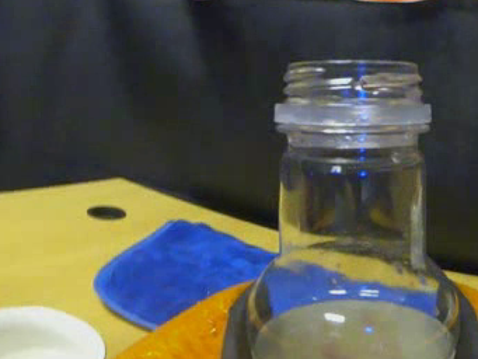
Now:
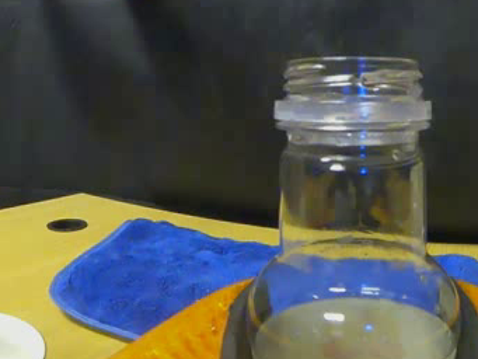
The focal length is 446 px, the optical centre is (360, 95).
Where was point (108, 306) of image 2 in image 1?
[149, 304]
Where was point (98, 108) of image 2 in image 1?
[150, 105]
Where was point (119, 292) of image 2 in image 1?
[160, 292]
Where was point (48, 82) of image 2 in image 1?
[101, 71]
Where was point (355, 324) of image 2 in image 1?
moved
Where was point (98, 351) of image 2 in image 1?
[134, 344]
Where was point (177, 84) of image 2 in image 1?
[230, 96]
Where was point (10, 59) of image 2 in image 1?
[66, 45]
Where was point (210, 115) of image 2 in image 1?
[259, 129]
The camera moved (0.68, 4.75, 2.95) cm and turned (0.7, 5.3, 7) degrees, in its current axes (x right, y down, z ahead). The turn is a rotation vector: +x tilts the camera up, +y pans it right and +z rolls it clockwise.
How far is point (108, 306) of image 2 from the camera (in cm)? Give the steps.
Same point in image 1: (149, 304)
Lens distortion: too large to triangulate
Depth by eye ≈ 26.4 cm
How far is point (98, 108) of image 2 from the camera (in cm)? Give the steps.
Same point in image 1: (150, 105)
Lens distortion: too large to triangulate
Depth by eye ≈ 59.1 cm
